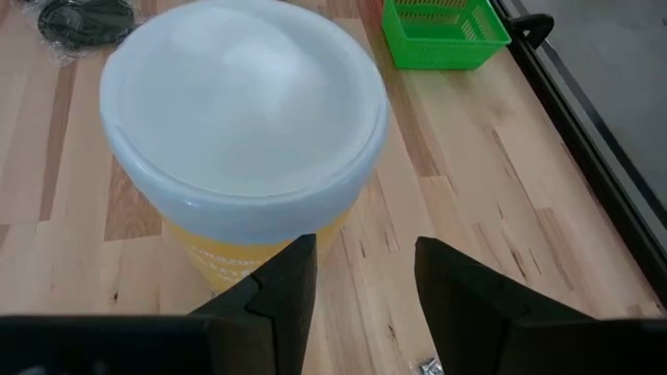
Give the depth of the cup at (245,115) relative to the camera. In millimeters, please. 121 mm, roughly.
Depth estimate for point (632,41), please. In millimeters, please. Roughly 2273 mm.
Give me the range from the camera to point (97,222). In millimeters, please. That's 298 mm.
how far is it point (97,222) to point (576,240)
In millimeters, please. ~491 mm
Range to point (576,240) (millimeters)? Estimated at 377 mm.
